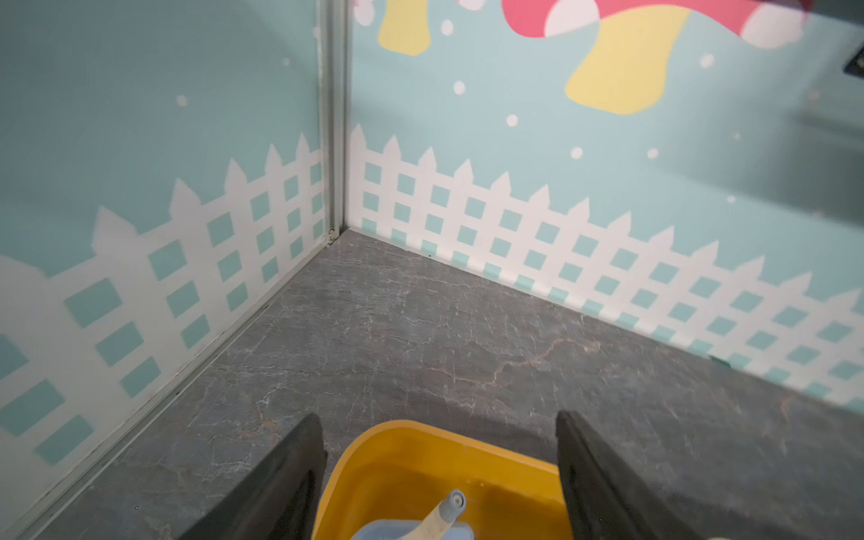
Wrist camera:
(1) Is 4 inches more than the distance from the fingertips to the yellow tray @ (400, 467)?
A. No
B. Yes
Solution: A.
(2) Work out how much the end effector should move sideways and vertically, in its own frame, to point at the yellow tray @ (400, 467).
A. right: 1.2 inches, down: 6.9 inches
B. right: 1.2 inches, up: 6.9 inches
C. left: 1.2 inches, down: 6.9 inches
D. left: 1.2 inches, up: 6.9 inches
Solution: C.
